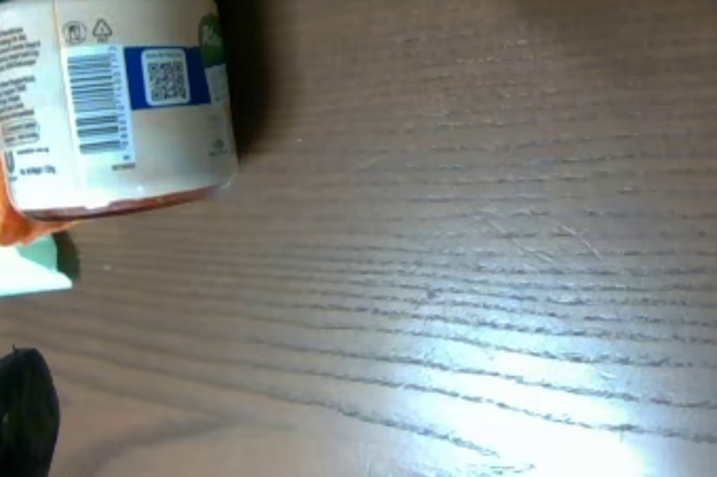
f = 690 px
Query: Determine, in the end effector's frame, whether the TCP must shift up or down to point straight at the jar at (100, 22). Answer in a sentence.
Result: To aim directly at the jar at (100, 22), the end effector must shift, in its own frame, up.
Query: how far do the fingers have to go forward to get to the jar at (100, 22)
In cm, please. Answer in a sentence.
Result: The approach depth from the fingertips to the jar at (100, 22) is about 10.4 centimetres.
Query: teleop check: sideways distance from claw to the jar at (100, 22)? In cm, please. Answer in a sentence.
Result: In the left-right direction, the jar at (100, 22) is displaced from the claw by 7.5 centimetres to the left.
